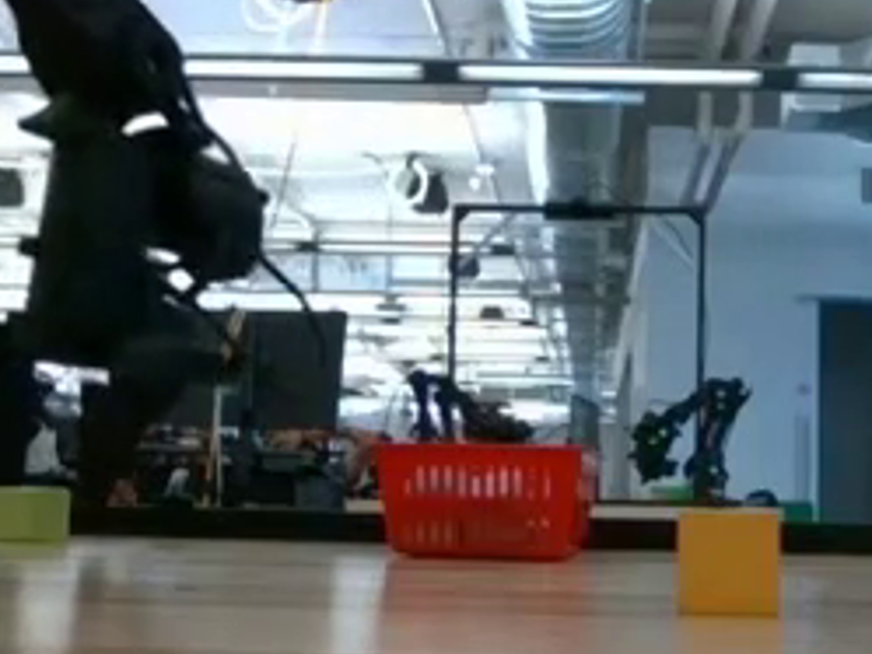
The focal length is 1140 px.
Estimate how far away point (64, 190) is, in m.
0.64
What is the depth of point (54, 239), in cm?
63.4
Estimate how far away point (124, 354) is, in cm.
60.4
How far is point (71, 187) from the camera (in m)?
0.64
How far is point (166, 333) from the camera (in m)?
0.60
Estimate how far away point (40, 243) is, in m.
0.64
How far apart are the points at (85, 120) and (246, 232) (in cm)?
12.2
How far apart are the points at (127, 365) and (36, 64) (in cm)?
19.2
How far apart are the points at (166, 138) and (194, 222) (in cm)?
5.1
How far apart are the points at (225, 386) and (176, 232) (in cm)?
11.9
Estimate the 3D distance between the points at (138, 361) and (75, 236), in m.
0.09
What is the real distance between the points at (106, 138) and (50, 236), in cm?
6.3
